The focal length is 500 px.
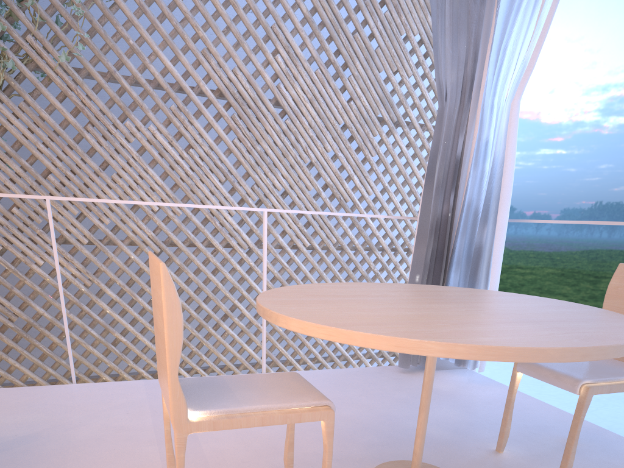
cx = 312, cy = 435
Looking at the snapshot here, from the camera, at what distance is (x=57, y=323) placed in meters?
2.74

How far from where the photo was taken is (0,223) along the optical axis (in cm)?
252

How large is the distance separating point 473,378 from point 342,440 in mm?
744

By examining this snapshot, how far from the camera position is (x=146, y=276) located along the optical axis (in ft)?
13.3

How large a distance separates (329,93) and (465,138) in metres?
1.89

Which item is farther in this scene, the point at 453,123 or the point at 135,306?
the point at 135,306

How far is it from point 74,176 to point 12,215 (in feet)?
1.18

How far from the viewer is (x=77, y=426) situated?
1.15 meters

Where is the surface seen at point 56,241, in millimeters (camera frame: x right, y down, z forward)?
(-1350, -1027, 2654)

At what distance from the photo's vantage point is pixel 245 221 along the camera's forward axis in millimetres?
3006

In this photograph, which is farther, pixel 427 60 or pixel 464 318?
pixel 427 60

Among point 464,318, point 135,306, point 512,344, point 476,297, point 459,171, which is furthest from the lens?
point 135,306

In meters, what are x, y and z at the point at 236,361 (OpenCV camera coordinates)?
(-0.69, -0.68, 4.59)

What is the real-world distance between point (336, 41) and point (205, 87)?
0.84m

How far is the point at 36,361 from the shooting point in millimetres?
2765

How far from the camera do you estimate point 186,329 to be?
4.33 metres

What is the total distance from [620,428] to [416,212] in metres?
3.42

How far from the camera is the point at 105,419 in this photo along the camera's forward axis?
1.20 meters

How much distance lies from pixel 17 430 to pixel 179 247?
2.08 m

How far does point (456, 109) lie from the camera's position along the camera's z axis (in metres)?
1.43

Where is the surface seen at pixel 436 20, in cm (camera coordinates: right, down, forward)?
(33, -109, 131)

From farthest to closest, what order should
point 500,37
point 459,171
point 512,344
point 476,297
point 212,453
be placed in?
point 459,171, point 500,37, point 212,453, point 476,297, point 512,344

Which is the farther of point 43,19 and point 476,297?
point 43,19
